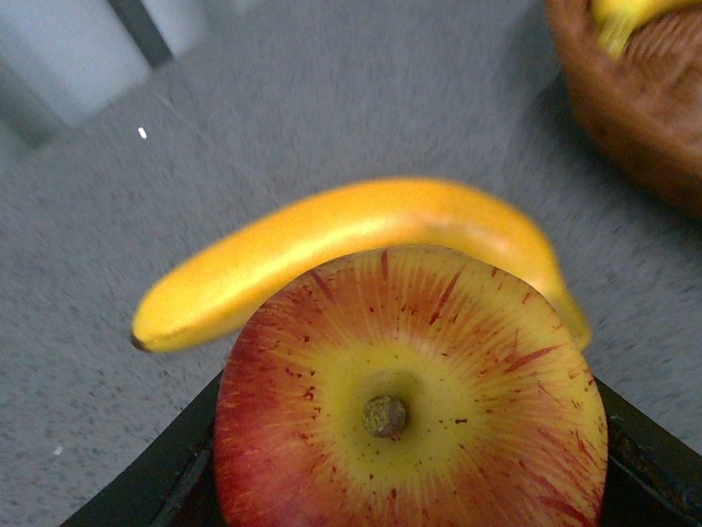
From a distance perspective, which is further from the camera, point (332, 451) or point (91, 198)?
point (91, 198)

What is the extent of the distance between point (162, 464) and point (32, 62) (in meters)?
0.334

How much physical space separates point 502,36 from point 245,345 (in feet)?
0.998

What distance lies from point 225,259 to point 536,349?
0.504 ft

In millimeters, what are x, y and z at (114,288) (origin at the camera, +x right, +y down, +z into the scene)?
(-130, 10, 239)

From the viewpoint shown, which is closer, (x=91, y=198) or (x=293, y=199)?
(x=293, y=199)

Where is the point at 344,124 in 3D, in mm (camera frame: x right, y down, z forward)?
(-4, -91, 274)

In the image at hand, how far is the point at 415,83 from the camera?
11.14 inches

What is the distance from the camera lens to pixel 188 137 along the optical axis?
292mm

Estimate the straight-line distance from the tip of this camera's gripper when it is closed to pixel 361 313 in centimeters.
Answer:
3.6

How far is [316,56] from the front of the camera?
1.029 ft

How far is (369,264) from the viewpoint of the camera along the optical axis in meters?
0.073

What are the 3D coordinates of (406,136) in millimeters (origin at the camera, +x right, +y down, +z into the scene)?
(33, -79, 261)

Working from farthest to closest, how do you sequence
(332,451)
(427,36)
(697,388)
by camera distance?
(427,36)
(697,388)
(332,451)

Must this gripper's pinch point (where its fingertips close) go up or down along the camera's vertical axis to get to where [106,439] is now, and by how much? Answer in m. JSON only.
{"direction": "down", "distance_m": 0.056}

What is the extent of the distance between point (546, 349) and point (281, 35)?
0.339 m

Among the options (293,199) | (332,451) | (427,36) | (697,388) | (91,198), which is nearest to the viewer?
(332,451)

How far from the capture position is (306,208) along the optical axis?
19.9 centimetres

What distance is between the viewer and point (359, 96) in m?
0.285

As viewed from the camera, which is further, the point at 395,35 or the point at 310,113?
the point at 395,35

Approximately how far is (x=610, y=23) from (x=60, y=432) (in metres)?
0.328

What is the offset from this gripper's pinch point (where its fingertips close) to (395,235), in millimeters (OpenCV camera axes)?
(10, -36, 85)

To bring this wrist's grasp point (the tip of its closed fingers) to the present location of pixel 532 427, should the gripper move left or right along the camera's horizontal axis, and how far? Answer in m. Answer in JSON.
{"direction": "right", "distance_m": 0.017}

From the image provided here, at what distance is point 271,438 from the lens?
6.4 centimetres

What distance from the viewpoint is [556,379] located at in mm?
65

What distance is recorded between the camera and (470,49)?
292 millimetres

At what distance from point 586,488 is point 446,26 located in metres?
0.322
